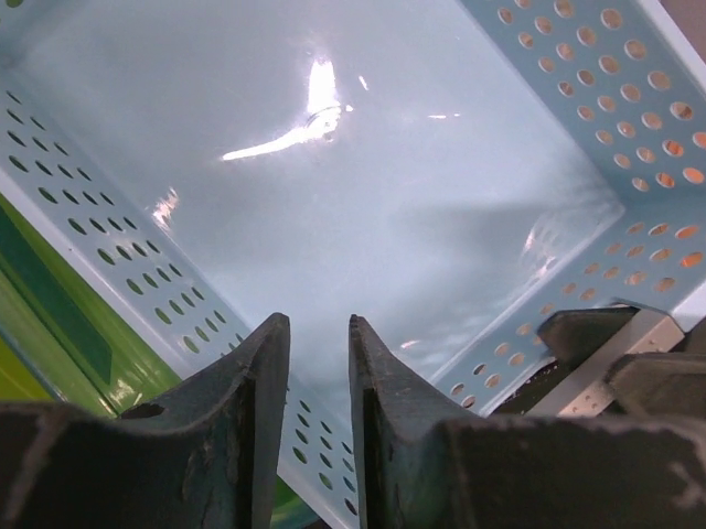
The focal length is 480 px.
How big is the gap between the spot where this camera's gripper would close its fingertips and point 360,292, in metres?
0.12

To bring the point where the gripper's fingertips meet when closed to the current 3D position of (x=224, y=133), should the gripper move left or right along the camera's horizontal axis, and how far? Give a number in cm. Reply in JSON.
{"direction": "left", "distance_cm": 5.8}

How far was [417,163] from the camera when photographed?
10.45 inches

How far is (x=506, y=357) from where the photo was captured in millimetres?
241

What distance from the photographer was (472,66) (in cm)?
26.0

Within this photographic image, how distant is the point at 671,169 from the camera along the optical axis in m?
0.23

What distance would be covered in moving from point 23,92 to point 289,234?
0.15 m

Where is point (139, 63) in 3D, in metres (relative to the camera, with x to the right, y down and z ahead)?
(-0.110, -0.104, 0.240)

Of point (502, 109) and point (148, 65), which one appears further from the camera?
point (502, 109)

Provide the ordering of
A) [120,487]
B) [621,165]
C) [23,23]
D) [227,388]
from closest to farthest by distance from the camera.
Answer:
[120,487], [227,388], [23,23], [621,165]

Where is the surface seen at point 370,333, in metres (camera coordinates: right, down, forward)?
(0.004, 0.018, 0.123)

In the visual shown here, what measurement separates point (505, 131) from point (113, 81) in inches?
8.35

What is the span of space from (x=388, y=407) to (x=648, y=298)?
17.5cm

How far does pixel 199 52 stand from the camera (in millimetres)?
244

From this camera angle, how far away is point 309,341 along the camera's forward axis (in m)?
0.26

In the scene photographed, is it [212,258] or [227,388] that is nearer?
[227,388]

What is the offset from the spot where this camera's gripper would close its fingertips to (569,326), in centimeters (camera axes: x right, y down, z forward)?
(9.5, 0.6, 3.8)

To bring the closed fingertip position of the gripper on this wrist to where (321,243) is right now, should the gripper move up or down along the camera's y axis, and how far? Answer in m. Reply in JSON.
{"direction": "up", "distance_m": 0.030}

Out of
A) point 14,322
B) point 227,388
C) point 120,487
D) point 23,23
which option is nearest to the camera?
point 120,487

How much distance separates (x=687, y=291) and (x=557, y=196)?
0.10m

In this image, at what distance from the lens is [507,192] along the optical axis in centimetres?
27.4

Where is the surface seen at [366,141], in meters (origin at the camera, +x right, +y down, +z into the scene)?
(0.007, -0.067, 0.260)

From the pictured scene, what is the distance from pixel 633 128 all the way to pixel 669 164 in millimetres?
24

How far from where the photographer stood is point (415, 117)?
262 mm

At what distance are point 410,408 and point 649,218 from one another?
233 mm

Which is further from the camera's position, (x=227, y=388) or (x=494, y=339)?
(x=494, y=339)

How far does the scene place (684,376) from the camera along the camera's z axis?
6.11 inches
